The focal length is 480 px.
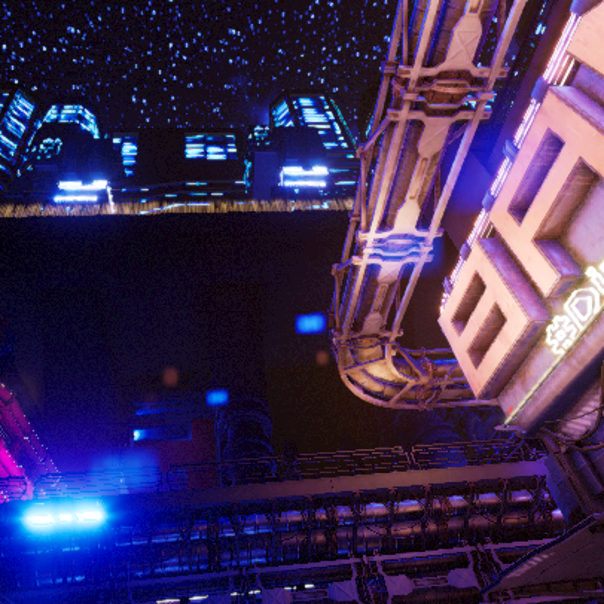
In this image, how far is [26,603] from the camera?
631 inches

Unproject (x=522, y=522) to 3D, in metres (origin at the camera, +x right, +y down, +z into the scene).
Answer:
(9.79, 9.95, 21.13)

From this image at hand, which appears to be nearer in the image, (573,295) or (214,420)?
(573,295)

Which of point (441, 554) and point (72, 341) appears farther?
point (72, 341)

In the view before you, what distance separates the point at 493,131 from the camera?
830 inches

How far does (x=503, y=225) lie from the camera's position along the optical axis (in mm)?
13548

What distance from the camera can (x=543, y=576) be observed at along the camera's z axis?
9352 mm

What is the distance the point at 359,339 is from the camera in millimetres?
21499

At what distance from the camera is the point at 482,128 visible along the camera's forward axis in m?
22.7

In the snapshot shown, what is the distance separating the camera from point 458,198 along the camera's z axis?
22.6m

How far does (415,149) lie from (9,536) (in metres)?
19.9

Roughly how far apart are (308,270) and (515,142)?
6174 centimetres

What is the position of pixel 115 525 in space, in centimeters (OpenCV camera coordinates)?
(-776, 929, 1804)

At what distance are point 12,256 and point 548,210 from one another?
73002mm

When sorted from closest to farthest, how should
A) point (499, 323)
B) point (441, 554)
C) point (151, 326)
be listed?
point (499, 323), point (441, 554), point (151, 326)

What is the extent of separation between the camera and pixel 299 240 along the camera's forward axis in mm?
76469

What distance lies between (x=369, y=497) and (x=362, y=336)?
22.7 feet

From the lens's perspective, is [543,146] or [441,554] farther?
[441,554]

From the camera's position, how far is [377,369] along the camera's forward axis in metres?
23.1

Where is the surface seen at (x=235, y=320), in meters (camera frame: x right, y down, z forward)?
(-10.61, 3.23, 74.09)

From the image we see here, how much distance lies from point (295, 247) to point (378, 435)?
104 ft

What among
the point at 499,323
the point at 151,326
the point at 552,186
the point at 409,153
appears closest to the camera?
the point at 552,186

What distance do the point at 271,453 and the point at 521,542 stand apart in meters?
39.8
